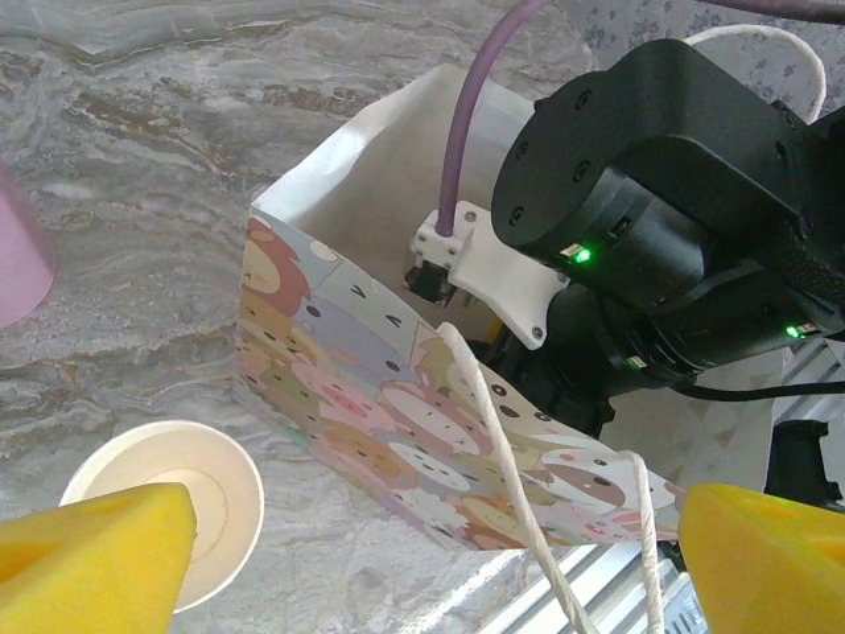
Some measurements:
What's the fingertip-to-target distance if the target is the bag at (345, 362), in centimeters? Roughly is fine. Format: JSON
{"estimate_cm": 14}
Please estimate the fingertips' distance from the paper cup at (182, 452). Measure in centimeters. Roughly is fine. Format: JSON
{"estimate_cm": 26}
